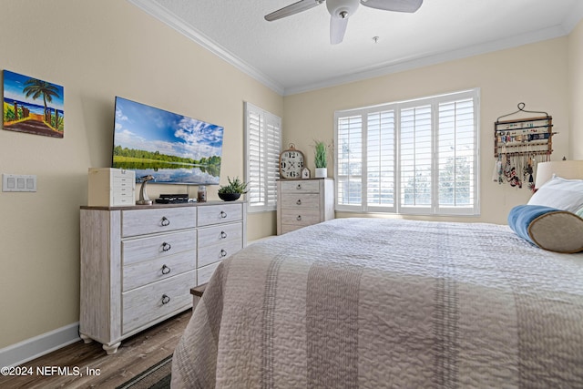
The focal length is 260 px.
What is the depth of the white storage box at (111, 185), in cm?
179.9
